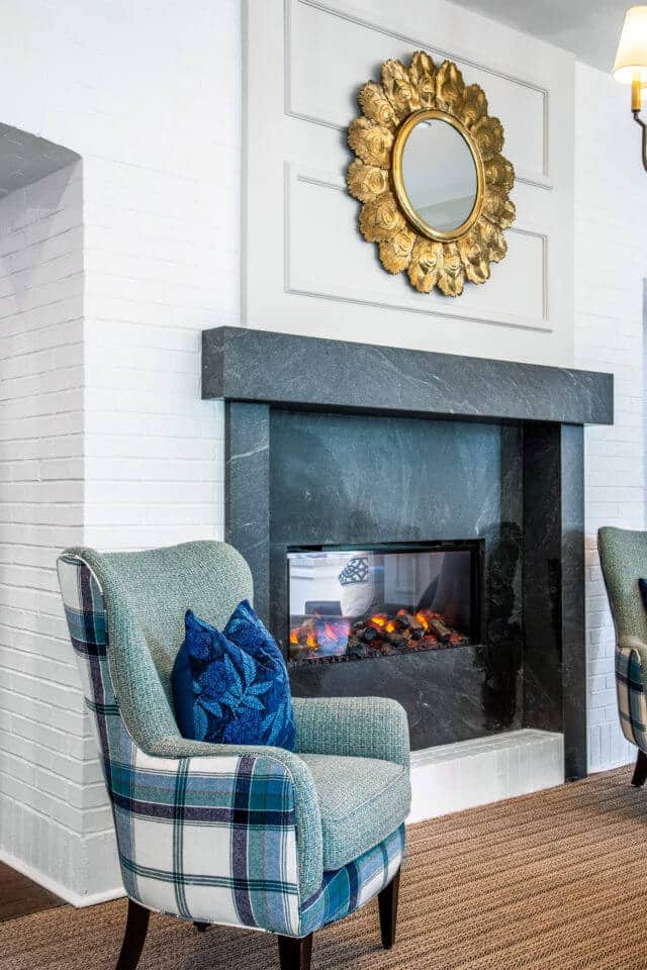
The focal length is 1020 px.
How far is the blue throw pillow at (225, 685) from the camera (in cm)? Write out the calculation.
Edge pixels: (245, 600), (245, 745)
Physical span ≈ 32.4 cm
Span in the image = 745 − 600 = 145 px
Distance from the camera = focal length × physical span ÷ span in the image = 1020 × 32.4 ÷ 145 = 227.9 cm
